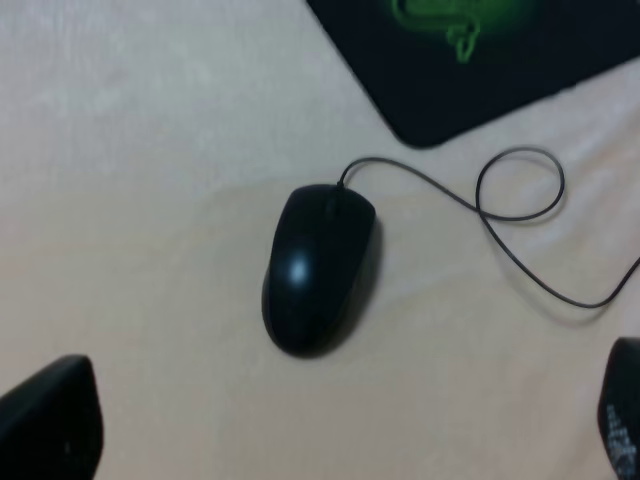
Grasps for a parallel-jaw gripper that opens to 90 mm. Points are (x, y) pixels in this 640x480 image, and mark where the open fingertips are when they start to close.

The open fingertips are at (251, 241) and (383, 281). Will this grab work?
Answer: Yes

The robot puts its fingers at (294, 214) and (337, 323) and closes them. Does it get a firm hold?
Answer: No

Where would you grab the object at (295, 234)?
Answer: [[254, 252], [376, 281]]

